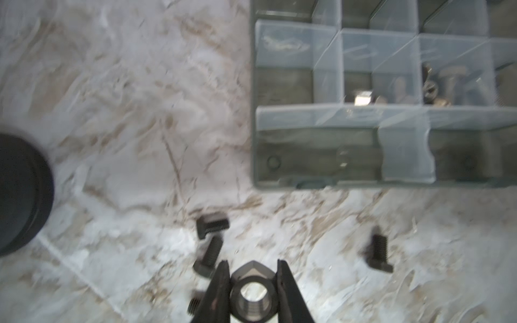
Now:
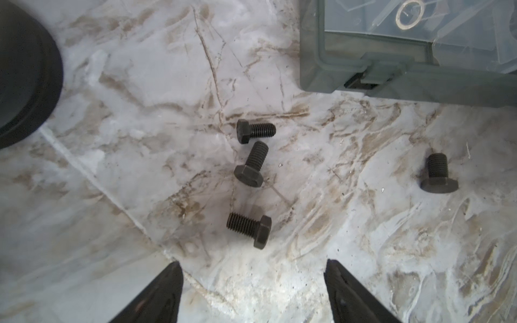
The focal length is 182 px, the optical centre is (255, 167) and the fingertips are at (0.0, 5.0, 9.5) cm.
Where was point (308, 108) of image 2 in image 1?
[261, 197]
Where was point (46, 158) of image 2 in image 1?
[43, 260]
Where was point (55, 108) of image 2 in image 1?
[49, 217]
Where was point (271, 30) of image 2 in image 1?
[227, 130]
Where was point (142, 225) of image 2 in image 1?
[120, 310]
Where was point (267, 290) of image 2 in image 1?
out of view
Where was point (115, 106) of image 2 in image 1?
[96, 211]
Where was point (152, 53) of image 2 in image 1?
[125, 162]
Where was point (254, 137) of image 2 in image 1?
[210, 232]
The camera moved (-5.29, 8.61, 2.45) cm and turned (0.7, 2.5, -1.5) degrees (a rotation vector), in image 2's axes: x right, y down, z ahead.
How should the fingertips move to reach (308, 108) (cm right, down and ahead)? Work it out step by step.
Match in image 1: (261, 197)
Lens distortion: small
Without the rotation = (261, 197) rotated by (-0.7, -2.5, 1.5) degrees = (252, 199)
Disparity in y = 199 - 108 = 91 px
Pixels from centre = 199 - 167 = 32 px
Depth = (focal length · move down - pixels from centre · move ahead) / disparity = (182 · 8.61 - 32 · 2.45) / 91 = (1567.02 - 78.4) / 91 = 1488.62 / 91 = 16.4 cm
Right of the camera ≈ 4.8 cm
Down from the camera ≈ -5.0 cm
Offset = (right, down, depth) - fingertips = (4.8, -5.0, 16.4) - (0.0, 5.0, 9.5) = (4.8, -10.0, 6.9) cm
Would the fingertips close on that exact spot? no
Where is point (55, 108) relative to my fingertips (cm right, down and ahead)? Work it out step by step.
Match in image 1: (49, 217)
Lens distortion: small
Without the rotation = (49, 217) rotated by (-0.7, -2.5, 1.5) degrees = (28, 216)
Disparity in y = 216 - 108 = 108 px
Pixels from centre = 216 - 167 = 49 px
Depth = (focal length · move down - pixels from centre · move ahead) / disparity = (182 · 8.61 - 49 · 2.45) / 108 = (1567.02 - 120.05) / 108 = 1446.97 / 108 = 13.4 cm
Right of the camera ≈ -14.7 cm
Down from the camera ≈ -4.1 cm
Offset = (right, down, depth) - fingertips = (-14.7, -4.1, 13.4) - (0.0, 5.0, 9.5) = (-14.7, -9.1, 3.9) cm
Would the fingertips close on that exact spot? no
